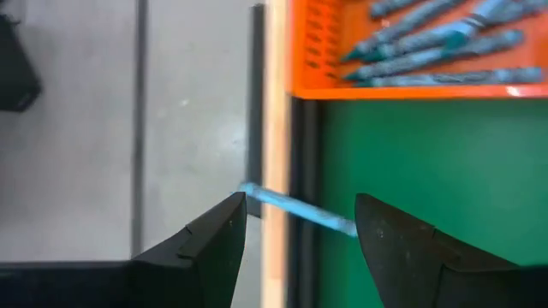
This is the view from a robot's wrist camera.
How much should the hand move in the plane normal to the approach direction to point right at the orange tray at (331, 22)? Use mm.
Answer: Right by 23 mm, up by 74 mm
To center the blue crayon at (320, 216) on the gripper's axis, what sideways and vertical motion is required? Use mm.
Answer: Right by 16 mm, down by 36 mm
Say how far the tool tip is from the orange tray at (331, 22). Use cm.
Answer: 11.7 cm
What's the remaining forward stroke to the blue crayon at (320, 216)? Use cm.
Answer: 4.8 cm
